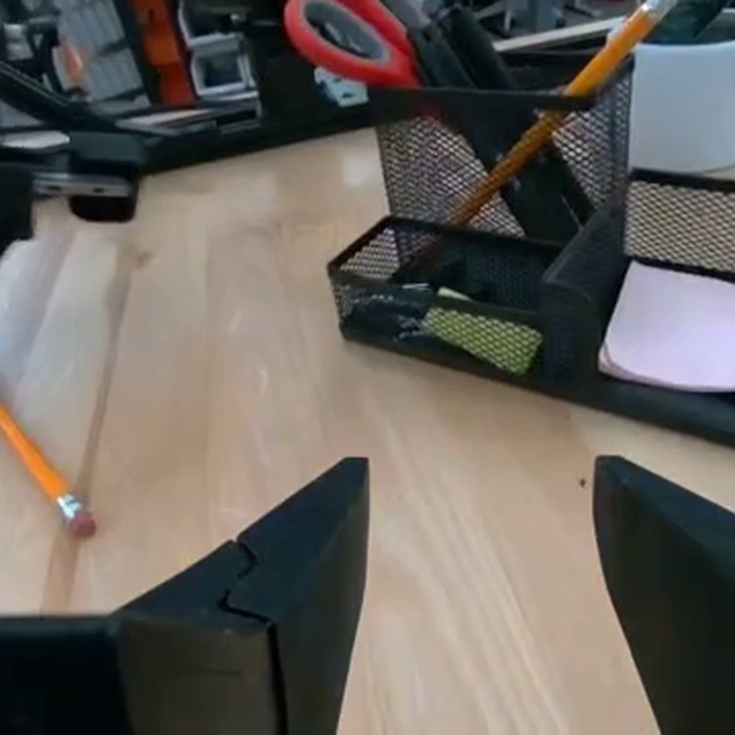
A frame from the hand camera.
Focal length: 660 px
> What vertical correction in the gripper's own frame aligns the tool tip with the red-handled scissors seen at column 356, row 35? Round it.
Shift 4 in up.
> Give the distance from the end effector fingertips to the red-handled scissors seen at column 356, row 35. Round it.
I estimate 10 in.
